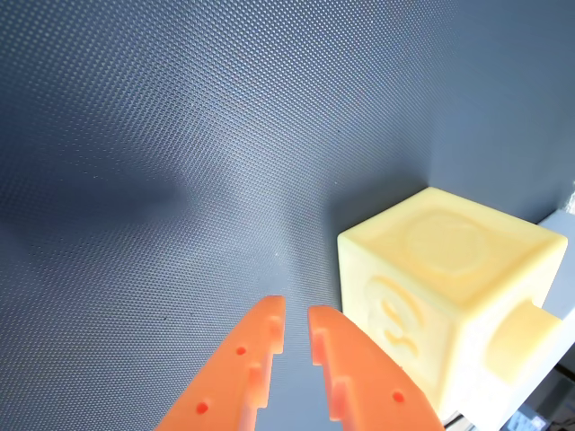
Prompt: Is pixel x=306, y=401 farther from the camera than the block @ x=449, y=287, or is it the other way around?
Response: Pixel x=306, y=401.

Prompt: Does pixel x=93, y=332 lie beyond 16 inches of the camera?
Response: No.

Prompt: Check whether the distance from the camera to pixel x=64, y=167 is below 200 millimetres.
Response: Yes.

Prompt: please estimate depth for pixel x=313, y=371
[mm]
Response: 287 millimetres.

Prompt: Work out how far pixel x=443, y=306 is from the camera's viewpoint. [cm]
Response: 15.8 centimetres.

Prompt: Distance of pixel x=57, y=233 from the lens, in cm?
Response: 13.9 centimetres.

